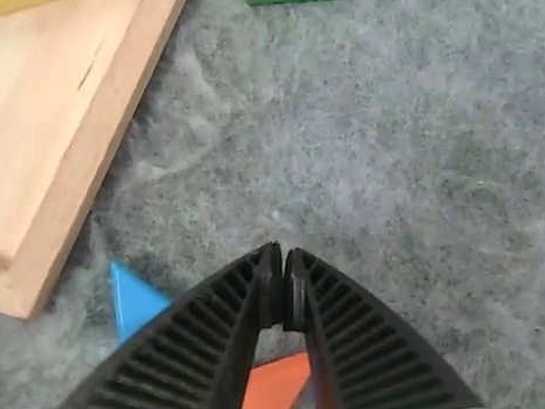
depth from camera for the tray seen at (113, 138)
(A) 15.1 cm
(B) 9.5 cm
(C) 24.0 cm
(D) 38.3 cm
(A) 15.1 cm
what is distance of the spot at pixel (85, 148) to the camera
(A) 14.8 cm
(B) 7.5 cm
(A) 14.8 cm
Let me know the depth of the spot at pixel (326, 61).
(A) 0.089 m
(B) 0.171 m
(B) 0.171 m
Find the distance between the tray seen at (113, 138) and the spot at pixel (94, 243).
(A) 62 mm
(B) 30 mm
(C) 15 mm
(B) 30 mm
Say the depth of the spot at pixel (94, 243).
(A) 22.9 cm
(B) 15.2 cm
(B) 15.2 cm
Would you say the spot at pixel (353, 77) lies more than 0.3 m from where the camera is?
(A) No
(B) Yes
(A) No
